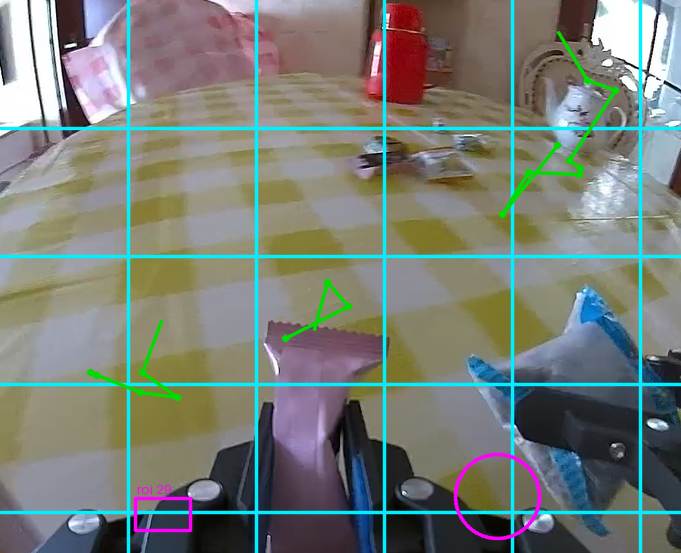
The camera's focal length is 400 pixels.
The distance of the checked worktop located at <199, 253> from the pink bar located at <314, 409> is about 8.7 in.
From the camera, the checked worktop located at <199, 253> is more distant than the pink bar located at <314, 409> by 7.4 in.
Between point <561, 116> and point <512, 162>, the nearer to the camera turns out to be point <512, 162>.
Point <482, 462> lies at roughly 6.7 in from the camera.
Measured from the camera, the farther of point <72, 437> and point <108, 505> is point <72, 437>.
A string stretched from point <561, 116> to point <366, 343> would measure 32.8 in.
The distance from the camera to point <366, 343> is 5.0 in.
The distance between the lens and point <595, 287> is 12.3 in.
